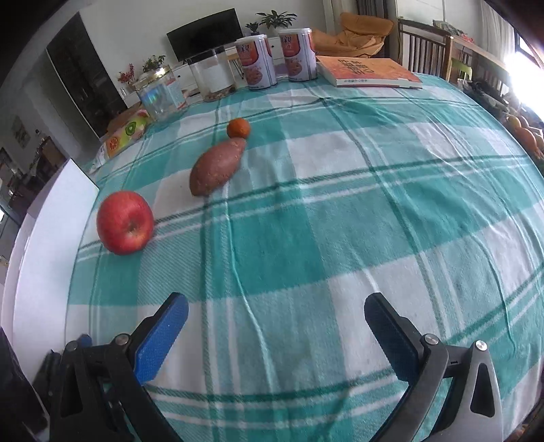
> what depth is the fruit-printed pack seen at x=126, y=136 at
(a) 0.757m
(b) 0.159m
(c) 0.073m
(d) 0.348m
(d) 0.348m
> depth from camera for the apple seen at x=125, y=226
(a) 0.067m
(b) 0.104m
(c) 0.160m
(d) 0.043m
(c) 0.160m
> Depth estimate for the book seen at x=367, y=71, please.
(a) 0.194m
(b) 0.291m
(b) 0.291m
